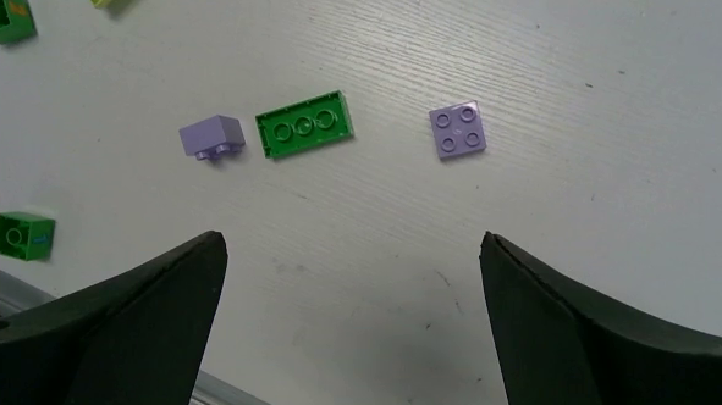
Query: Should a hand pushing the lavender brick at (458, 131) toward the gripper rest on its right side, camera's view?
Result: yes
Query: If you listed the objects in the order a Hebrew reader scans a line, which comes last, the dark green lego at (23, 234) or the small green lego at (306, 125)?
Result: the dark green lego
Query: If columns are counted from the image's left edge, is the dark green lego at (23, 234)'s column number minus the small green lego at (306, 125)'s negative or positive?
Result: negative
